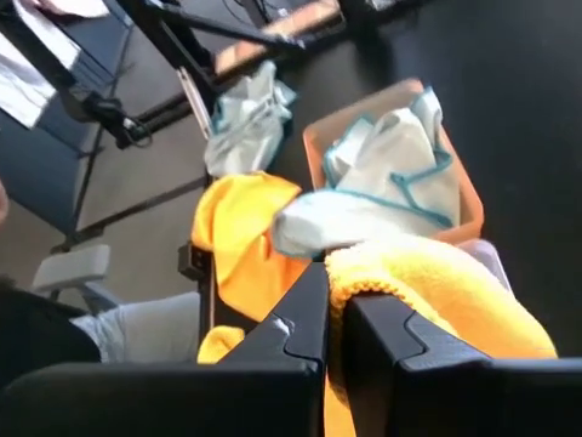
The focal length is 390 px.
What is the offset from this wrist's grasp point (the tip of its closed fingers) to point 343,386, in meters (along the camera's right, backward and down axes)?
(-0.001, 0.016, 0.021)

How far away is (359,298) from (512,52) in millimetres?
672

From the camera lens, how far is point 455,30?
681mm

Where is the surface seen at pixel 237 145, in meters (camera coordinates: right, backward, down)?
(-0.103, -0.762, -0.141)

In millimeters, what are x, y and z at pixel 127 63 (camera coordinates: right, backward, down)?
(-1476, -3600, -1401)

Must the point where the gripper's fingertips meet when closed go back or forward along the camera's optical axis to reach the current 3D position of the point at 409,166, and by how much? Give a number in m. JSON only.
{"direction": "forward", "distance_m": 0.400}

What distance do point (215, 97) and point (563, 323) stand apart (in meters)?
0.771

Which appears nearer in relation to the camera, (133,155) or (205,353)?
(205,353)

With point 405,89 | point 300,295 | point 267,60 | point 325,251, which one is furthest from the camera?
point 267,60

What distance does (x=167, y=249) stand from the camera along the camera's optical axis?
2.113 m

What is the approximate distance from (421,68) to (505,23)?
5.81 inches

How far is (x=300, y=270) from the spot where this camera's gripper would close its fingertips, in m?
0.459

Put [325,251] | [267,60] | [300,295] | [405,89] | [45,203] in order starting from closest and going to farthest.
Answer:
1. [300,295]
2. [325,251]
3. [405,89]
4. [267,60]
5. [45,203]

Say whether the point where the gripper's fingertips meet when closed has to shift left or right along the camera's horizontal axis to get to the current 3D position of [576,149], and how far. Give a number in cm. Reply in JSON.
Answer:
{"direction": "right", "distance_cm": 34.2}

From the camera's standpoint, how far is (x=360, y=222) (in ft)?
1.628

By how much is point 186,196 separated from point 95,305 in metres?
1.157

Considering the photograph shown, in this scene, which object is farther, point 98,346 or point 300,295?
point 98,346

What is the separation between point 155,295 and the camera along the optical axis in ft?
6.461

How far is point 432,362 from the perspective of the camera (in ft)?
0.189

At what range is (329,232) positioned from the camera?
0.489 m

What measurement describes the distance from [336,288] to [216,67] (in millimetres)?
976

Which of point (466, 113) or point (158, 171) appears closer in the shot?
point (466, 113)

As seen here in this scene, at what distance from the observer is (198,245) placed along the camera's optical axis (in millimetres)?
643

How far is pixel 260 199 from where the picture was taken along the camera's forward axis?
0.647m

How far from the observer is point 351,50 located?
0.785 meters

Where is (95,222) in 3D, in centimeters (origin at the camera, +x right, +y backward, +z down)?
(-126.7, -257.9, 2.7)

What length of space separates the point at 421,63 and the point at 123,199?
2315mm
